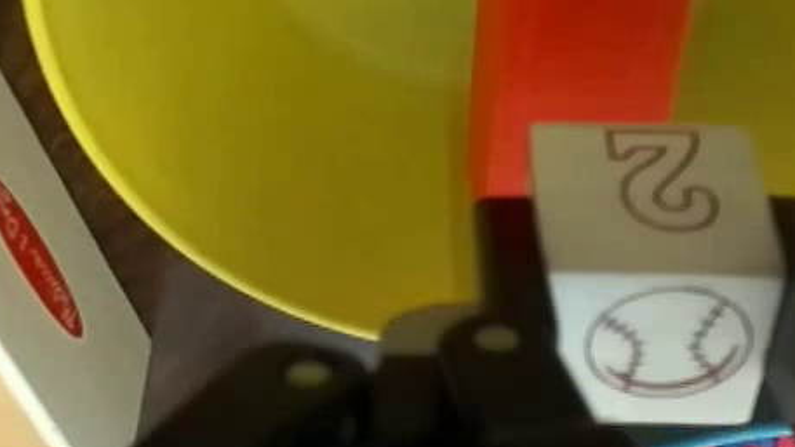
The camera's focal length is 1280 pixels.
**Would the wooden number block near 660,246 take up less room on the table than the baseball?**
no

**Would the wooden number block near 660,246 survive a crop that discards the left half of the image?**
yes

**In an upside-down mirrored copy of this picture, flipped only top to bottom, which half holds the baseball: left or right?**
right

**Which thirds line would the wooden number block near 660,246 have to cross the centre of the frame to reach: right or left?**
left

